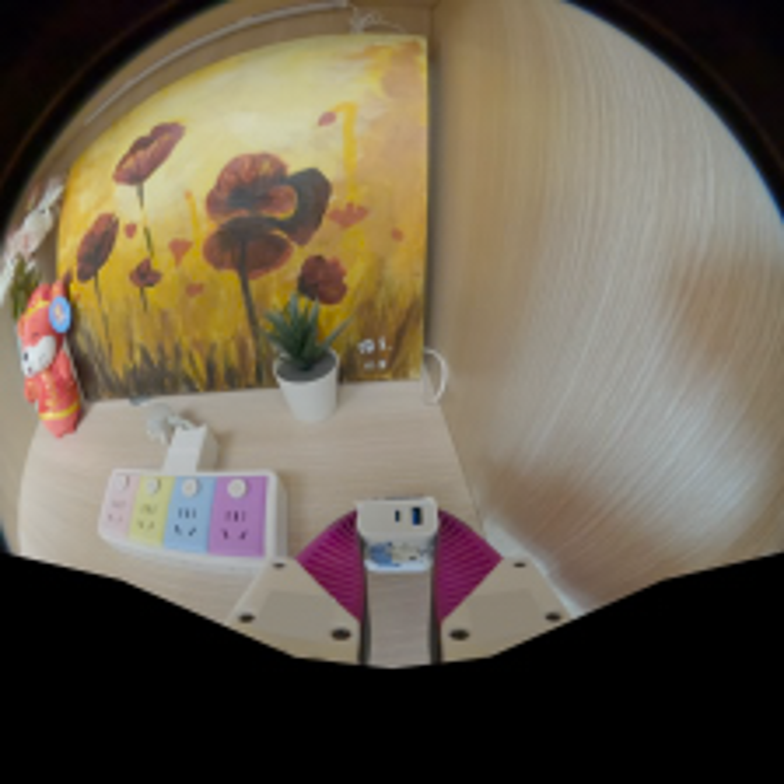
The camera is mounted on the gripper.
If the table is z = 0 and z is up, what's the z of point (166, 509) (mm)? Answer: 36 millimetres
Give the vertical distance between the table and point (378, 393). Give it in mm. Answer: 0 millimetres
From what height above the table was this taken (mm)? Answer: 223 millimetres
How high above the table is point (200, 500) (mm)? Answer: 36 millimetres
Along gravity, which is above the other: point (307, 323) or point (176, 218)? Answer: Point (176, 218)
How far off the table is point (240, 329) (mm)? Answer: 75 millimetres
